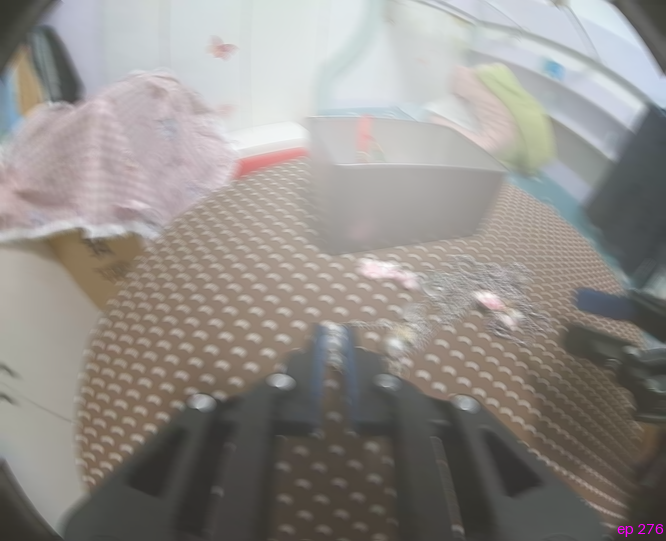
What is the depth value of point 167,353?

It's 11.8 cm away.

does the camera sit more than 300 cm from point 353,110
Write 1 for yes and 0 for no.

0

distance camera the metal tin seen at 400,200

Approximately 14.9 cm.

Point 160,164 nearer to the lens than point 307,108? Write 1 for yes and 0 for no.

1

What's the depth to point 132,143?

Roughly 43.9 cm.

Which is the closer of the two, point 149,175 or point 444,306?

Going with point 444,306.

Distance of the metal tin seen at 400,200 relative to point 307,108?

Approximately 138.2 cm.

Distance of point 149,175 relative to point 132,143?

12.3 cm or so.

